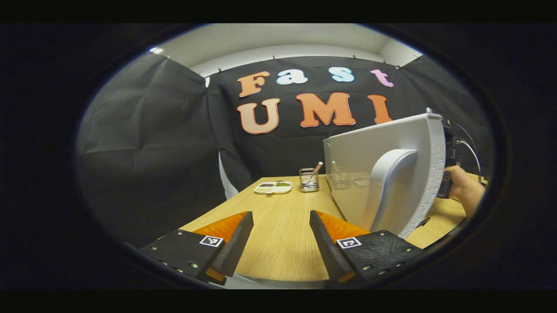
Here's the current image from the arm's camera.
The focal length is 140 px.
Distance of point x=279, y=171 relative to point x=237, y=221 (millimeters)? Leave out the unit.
890
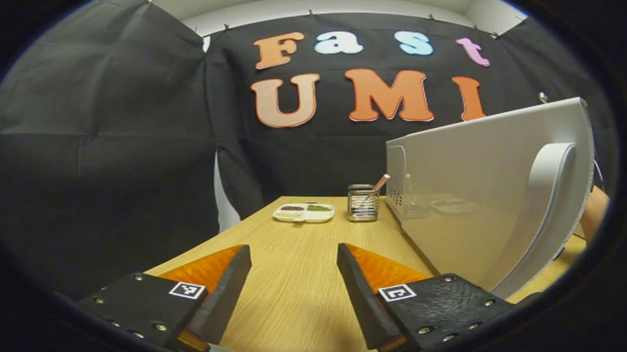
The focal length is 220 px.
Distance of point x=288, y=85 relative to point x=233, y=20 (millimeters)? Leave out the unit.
901
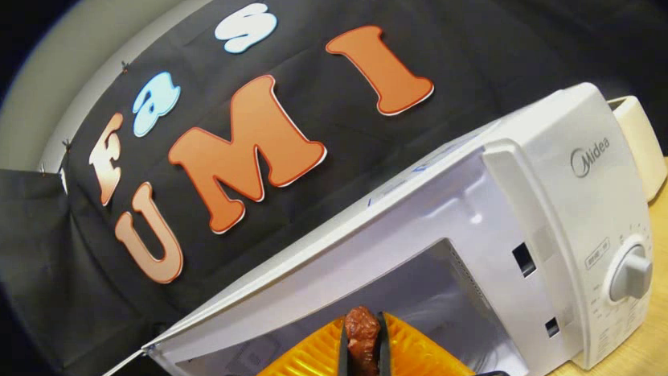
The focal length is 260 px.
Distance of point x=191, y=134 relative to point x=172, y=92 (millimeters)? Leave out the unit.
204
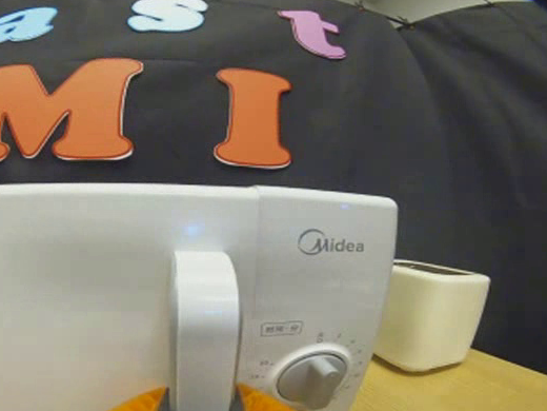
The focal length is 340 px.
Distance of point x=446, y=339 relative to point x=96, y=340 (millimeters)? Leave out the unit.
351
